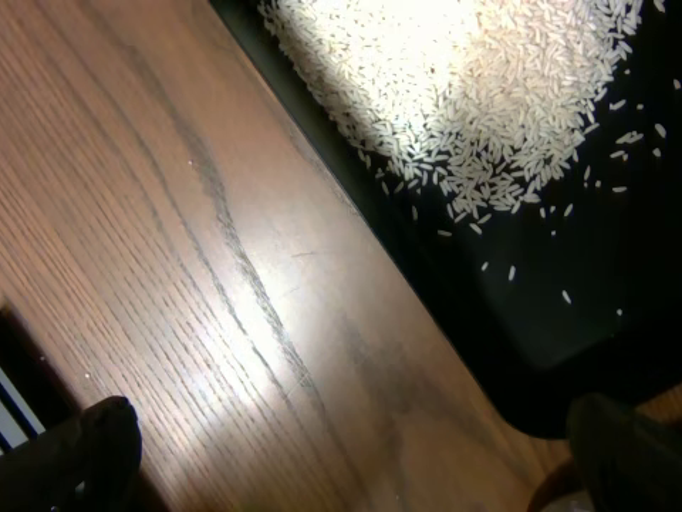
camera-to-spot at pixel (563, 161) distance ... 19.8 cm
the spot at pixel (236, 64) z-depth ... 21.6 cm
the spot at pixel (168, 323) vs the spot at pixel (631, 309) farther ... the spot at pixel (168, 323)
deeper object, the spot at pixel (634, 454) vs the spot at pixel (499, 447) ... the spot at pixel (499, 447)
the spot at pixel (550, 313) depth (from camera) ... 21.2 cm
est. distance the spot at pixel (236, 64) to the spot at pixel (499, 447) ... 22.7 cm
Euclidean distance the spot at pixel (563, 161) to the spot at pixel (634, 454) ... 15.5 cm
